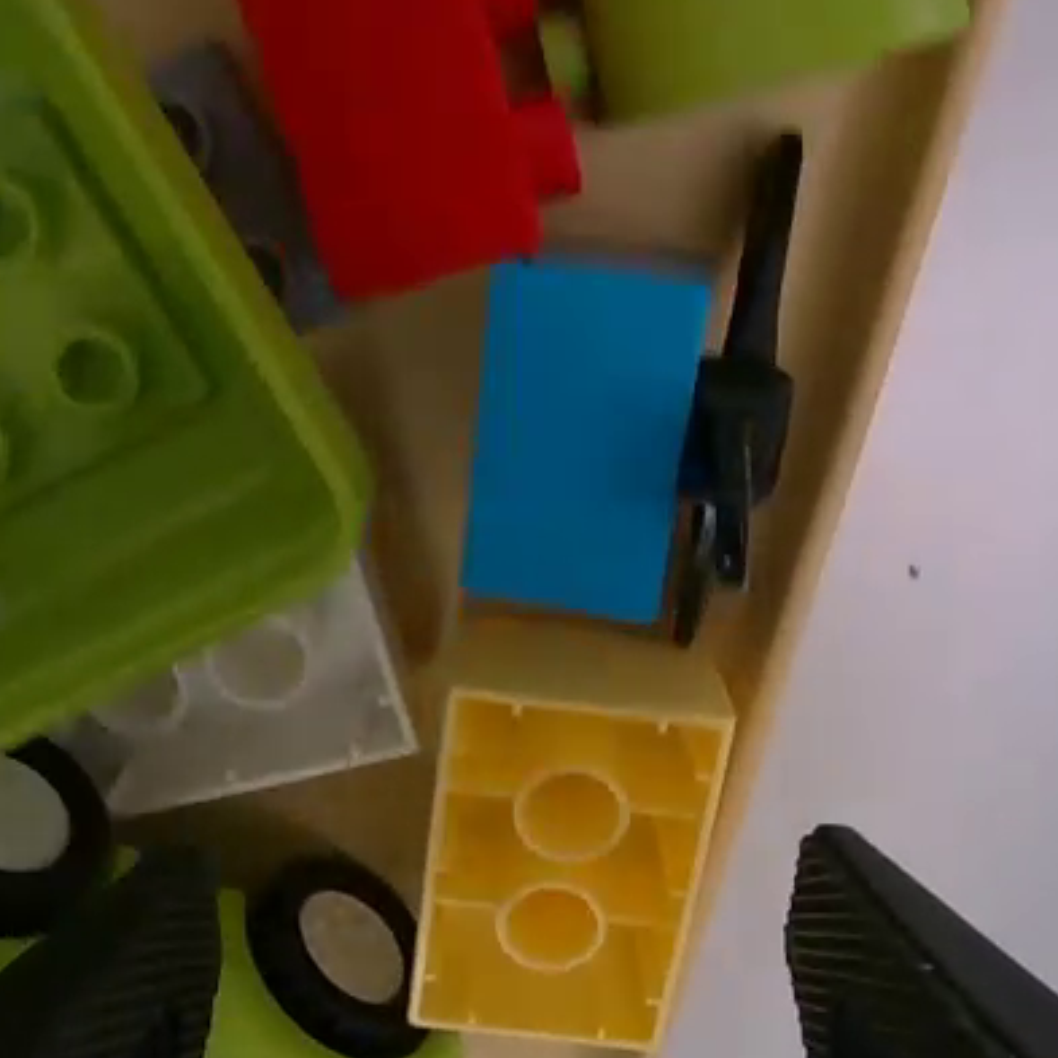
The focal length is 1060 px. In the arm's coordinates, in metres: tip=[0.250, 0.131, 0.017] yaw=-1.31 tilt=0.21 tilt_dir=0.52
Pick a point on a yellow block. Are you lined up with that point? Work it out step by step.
Yellow block: pixel (574, 876)
Going straight down, the gripper lands at: (519, 758)
Error right in the image ≈ 0.006 m
Error up in the image ≈ -0.015 m
Image right, in the arm's axes = (cos(yaw), sin(yaw)) = (cos(-1.31), sin(-1.31)) = (0.258, -0.966)
Image up, in the arm's axes = (-sin(yaw), cos(yaw)) = (0.966, 0.258)
Move = error right × image right + error up × image up = 0.006 × (0.258, -0.966) + (-0.015) × (0.966, 0.258) = (-0.013, -0.010) m
Target = tip + move = (0.250, 0.131) + (-0.013, -0.010) = (0.237, 0.121) m
Length of the move = √((-0.013)² + (-0.010)²) = 0.016 m
Lined up (within 0.02 m)? 0.016 < 0.02, so yes
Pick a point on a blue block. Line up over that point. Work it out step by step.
Blue block: pixel (590, 434)
Going straight down, the gripper lands at: (519, 758)
Error right in the image ≈ 0.007 m
Error up in the image ≈ 0.039 m
Image right, in the arm's axes = (cos(yaw), sin(yaw)) = (cos(-1.31), sin(-1.31)) = (0.258, -0.966)
Image up, in the arm's axes = (-sin(yaw), cos(yaw)) = (0.966, 0.258)
Move = error right × image right + error up × image up = 0.007 × (0.258, -0.966) + 0.039 × (0.966, 0.258) = (0.039, 0.003) m
Target = tip + move = (0.250, 0.131) + (0.039, 0.003) = (0.289, 0.134) m
Length of the move = √(0.039² + 0.003²) = 0.039 m
Already lined up (within 0.02 m)? 0.039 ≥ 0.02, so no
